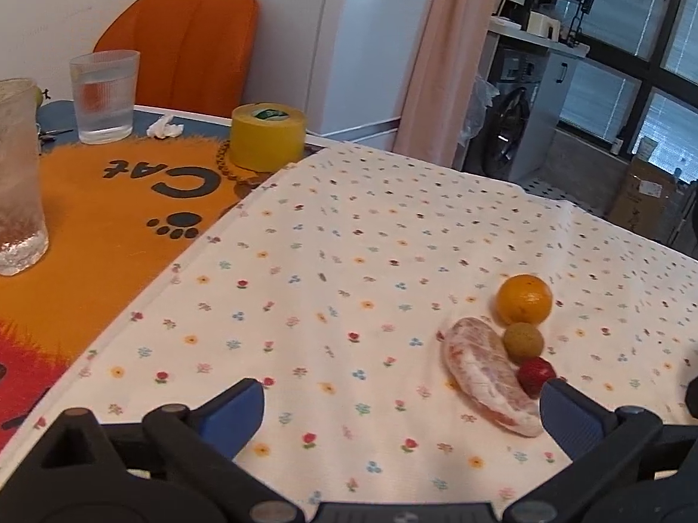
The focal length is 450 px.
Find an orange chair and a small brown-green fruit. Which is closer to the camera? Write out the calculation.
Orange chair: at (188, 46), depth: about 83.8 cm
Small brown-green fruit: at (523, 342), depth: about 26.5 cm
Compare the depths: 26.5 < 83.8
Closer: small brown-green fruit
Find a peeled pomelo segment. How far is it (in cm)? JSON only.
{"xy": [485, 382], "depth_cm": 23.0}
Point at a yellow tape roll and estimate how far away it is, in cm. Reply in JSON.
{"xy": [267, 135], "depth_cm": 39.5}
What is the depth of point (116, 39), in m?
0.80
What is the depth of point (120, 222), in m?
0.30
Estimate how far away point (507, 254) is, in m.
0.39
